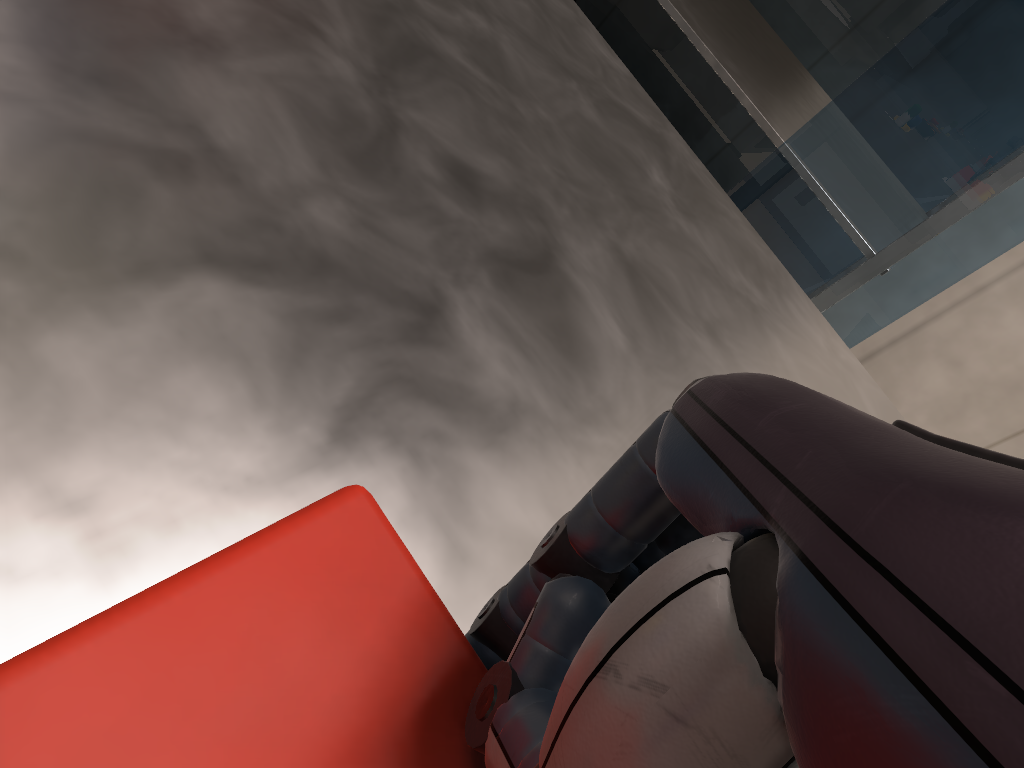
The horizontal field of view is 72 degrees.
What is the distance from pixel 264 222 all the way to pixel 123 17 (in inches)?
3.74

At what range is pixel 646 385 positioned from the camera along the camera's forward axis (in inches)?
13.57

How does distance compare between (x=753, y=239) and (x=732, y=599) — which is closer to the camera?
(x=732, y=599)

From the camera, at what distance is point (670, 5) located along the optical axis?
121.7cm

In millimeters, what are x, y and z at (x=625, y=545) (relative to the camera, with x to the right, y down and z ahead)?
(20, 28, 124)

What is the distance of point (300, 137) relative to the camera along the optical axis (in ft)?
0.921

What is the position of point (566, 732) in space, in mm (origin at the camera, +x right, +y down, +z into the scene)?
(6, 40, 81)

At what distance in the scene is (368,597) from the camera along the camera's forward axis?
11.9 cm

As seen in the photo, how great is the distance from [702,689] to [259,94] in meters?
0.281

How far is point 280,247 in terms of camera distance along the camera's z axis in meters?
0.241

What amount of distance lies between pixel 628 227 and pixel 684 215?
9.5cm

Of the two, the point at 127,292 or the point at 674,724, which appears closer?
the point at 674,724

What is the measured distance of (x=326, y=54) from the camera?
1.070 feet

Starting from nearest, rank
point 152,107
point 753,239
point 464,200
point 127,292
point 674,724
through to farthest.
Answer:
point 674,724 → point 127,292 → point 152,107 → point 464,200 → point 753,239

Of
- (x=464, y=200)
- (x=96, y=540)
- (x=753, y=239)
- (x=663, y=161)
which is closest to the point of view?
(x=96, y=540)

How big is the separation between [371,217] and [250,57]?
8.5 centimetres

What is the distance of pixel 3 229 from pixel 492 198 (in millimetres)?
213

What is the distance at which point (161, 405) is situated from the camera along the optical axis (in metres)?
0.184

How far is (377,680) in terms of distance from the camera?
0.113 meters

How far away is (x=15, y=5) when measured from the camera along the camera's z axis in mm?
226

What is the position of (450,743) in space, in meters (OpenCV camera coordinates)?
(-0.010, 0.058, 0.114)

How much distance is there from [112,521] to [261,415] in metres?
0.050

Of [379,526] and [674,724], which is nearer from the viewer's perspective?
[674,724]
